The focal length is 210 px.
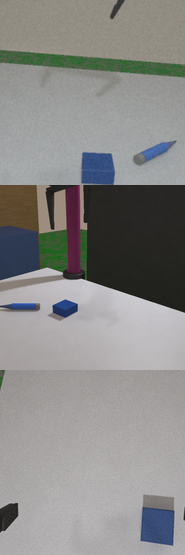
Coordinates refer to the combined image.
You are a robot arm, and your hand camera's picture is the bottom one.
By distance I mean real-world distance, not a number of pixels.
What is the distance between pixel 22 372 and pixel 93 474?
0.948 ft

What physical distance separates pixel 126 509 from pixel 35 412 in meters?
0.275

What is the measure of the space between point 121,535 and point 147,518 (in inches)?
2.44

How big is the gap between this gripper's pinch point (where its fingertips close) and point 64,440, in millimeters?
312

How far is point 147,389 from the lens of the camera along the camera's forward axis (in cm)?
39.8

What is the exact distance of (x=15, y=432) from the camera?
17.86 inches

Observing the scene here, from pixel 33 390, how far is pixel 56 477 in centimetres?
20.4

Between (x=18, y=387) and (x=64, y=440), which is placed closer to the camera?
(x=64, y=440)

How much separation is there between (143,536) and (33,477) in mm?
237

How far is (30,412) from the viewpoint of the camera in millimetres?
453

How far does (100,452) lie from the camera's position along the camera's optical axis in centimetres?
40.0

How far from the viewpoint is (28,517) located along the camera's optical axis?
41.4 cm

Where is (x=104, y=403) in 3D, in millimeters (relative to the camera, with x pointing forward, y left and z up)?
(414, -24, 117)

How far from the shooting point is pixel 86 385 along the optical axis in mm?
431

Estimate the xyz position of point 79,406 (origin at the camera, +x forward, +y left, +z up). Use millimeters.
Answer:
(427, 27, 114)

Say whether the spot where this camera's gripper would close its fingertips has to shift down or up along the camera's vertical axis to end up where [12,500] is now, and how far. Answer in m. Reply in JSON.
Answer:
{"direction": "down", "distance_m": 0.049}

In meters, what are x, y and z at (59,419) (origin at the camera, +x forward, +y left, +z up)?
(0.433, 0.069, 0.088)

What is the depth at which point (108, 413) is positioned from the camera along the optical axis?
409 mm

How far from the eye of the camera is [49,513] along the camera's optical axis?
1.327 feet

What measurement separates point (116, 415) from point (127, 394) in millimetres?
46

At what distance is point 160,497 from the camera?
36.0cm

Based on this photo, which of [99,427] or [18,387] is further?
[18,387]

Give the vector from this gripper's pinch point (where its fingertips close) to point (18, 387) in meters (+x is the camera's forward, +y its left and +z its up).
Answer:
(0.347, 0.173, 0.198)
